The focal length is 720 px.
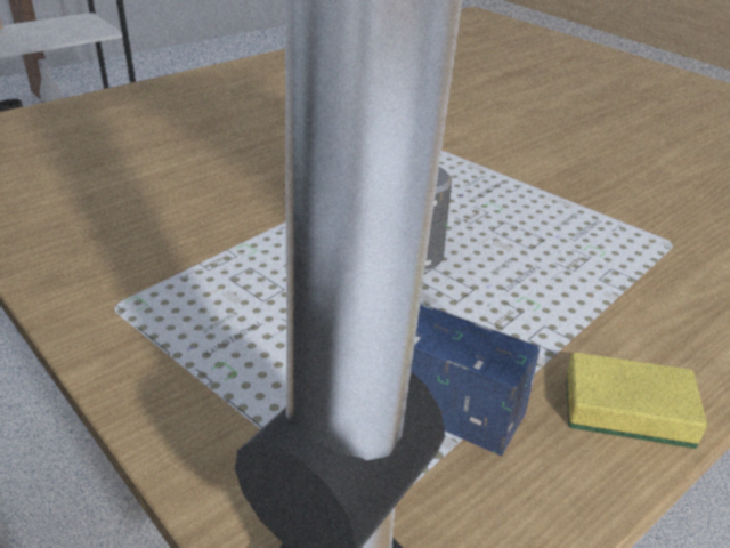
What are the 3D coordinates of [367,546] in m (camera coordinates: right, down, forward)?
(0.002, 0.155, 0.409)

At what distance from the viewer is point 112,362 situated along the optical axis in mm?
701

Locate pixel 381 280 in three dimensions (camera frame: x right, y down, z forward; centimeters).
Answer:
(0.7, 0.3, 29.5)

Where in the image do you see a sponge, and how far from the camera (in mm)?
(634, 400), 635 mm

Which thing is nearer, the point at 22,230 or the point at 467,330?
the point at 467,330

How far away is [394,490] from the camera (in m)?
0.38

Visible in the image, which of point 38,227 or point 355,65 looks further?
point 38,227

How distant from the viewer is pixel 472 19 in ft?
5.63

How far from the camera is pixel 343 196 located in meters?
0.27

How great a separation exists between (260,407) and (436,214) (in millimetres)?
294

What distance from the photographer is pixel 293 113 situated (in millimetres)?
267

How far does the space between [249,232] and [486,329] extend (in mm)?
388

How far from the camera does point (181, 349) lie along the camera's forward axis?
0.72 m

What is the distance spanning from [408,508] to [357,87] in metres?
0.41

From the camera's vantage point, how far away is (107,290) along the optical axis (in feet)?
2.61

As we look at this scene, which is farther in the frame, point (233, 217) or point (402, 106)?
point (233, 217)

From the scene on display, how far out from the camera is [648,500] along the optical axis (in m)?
0.58

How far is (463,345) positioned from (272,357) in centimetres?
20.5

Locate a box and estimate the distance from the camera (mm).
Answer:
[475,376], 586 mm
